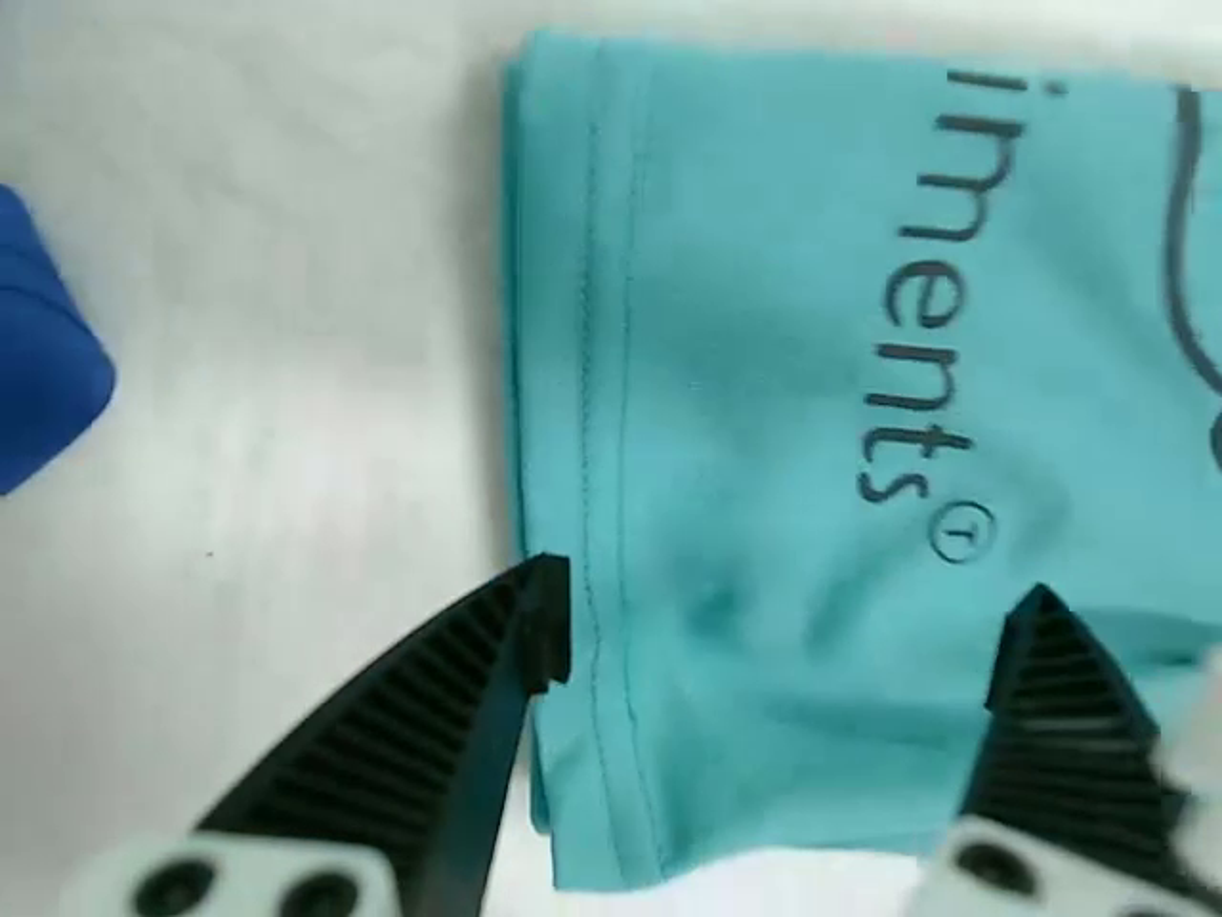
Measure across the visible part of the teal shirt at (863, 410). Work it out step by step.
Real size ≈ 15.2 cm
Edge pixels: (863, 58), (863, 849)
Size in the image = 849 - 58 = 791 px
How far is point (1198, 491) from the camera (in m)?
0.155
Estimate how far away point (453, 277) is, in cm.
14.1
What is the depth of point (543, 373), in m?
0.146
